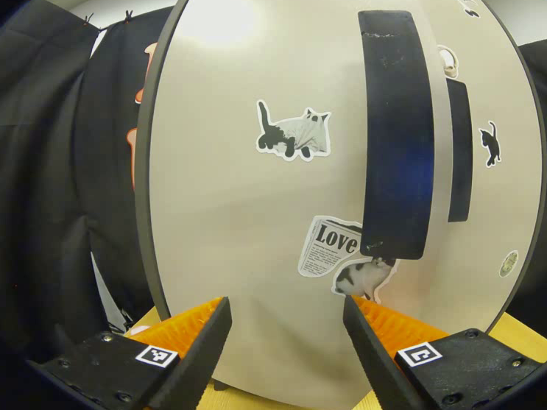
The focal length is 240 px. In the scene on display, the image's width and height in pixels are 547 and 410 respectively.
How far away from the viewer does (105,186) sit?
0.558 m

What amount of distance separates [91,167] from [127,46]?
467 millimetres

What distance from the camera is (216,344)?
0.107 metres

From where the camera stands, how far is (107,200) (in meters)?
0.565

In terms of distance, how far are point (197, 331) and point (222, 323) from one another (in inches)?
1.24

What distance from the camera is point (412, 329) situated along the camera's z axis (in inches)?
3.40

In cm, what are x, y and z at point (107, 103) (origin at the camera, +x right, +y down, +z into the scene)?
(-51.1, -32.9, 51.5)

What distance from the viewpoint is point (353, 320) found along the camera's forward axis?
0.120 metres

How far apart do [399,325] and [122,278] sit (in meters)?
0.773

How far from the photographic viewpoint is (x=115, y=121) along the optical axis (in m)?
0.528

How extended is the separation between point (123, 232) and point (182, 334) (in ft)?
2.059

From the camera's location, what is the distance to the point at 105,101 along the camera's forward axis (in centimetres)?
51.3

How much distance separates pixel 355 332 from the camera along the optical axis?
0.364 feet

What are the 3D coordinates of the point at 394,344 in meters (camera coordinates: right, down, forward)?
(0.051, 0.072, 0.076)

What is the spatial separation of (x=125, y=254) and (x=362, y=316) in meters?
0.695

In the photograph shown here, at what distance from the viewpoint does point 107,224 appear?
0.576m

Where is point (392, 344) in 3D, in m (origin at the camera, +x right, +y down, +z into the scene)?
(0.050, 0.072, 0.078)
